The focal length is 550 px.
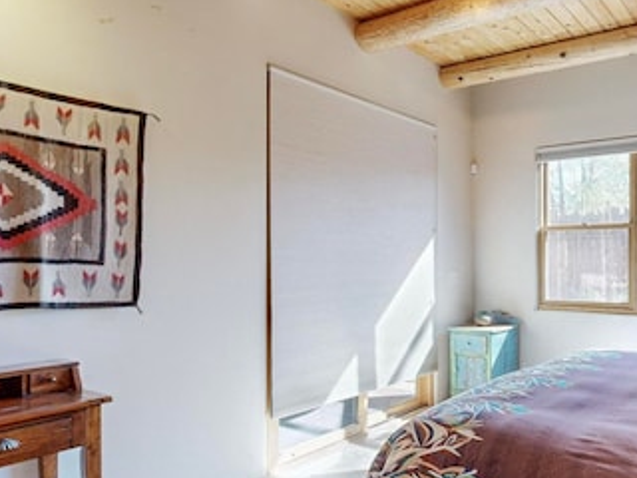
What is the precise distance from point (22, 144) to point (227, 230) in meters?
0.97

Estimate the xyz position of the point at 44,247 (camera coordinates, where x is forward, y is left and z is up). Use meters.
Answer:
(2.49, 1.05, -0.04)

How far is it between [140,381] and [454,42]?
3.15m

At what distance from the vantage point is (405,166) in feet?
13.6

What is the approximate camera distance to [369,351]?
149 inches

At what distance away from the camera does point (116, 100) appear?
8.99ft

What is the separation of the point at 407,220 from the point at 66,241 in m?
2.33

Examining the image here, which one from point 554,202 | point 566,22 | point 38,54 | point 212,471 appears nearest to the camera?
point 38,54

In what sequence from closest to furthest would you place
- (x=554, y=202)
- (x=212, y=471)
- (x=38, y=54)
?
(x=38, y=54)
(x=212, y=471)
(x=554, y=202)

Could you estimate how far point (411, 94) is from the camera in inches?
168

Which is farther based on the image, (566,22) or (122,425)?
(566,22)

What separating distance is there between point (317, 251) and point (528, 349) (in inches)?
86.2

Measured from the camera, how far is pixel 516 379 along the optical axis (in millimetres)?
2394

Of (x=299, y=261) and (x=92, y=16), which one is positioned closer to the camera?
(x=92, y=16)

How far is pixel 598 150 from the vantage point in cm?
395

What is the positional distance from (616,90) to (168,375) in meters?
3.67

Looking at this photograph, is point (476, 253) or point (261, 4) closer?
point (261, 4)

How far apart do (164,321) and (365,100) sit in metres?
2.01

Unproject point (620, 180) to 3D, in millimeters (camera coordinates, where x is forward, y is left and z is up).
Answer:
(3925, -2384, 474)

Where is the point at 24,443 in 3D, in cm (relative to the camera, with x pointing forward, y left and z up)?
(208, 95, -69)

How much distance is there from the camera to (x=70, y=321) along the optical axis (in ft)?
8.44

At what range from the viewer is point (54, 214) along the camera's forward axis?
2.52 meters

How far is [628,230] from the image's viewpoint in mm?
3855
